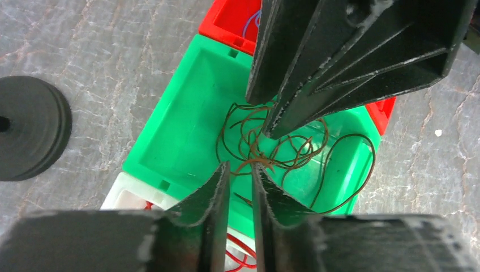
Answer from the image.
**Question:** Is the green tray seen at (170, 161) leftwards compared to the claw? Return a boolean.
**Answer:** True

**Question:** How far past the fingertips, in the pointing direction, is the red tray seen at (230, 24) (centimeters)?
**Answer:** The red tray seen at (230, 24) is 14 cm ahead.

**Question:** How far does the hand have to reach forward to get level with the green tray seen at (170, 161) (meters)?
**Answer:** Approx. 0.05 m.

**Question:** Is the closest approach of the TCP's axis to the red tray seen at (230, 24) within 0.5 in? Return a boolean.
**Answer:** False

